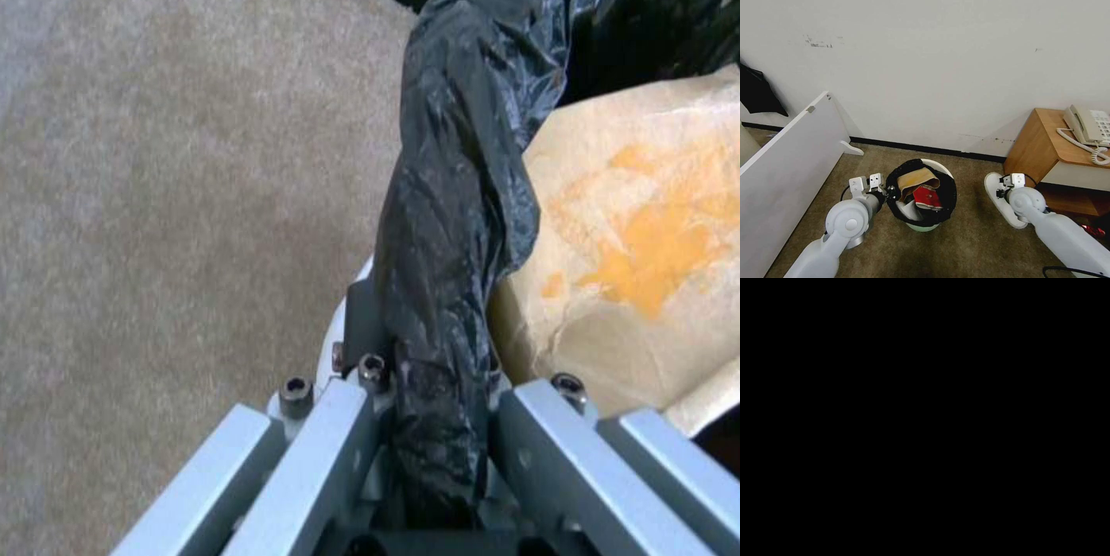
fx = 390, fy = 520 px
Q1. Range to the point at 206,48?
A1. 17.2 inches

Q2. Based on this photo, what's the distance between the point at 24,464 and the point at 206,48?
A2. 13.6 inches

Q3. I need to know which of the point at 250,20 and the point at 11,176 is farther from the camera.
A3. the point at 250,20

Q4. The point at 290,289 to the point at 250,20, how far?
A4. 10.1 inches

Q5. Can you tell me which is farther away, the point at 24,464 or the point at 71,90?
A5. the point at 71,90

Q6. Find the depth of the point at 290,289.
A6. 16.1 inches

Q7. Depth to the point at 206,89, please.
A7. 16.7 inches

